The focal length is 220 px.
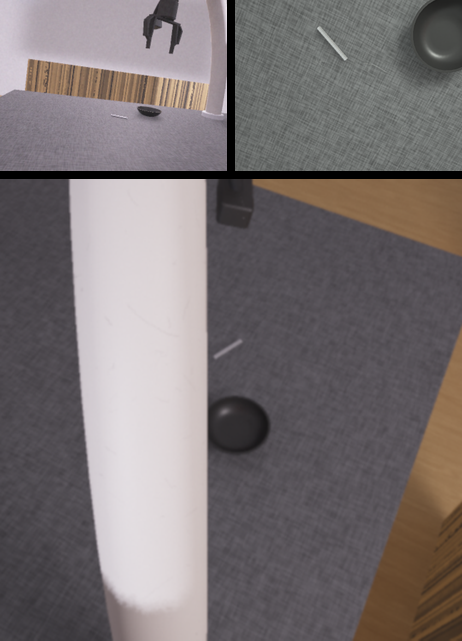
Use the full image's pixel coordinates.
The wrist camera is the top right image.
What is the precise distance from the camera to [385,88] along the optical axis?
30.6 cm

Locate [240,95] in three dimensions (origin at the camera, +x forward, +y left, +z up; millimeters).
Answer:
(346, 148, -15)

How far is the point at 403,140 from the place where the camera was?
0.312m

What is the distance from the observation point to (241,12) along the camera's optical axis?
1.074 ft

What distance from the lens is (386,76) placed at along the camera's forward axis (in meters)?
0.304

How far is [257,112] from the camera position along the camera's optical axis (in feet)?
1.134

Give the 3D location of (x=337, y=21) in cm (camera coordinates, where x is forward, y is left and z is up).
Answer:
(30.6, 1.2, 8.4)

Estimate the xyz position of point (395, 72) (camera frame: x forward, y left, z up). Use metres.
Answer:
(0.301, -0.065, 0.018)

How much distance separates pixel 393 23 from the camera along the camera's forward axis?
0.959ft

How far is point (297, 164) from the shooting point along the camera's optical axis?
0.347m

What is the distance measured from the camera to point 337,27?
307 millimetres

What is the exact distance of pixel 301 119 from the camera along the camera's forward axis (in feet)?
1.100
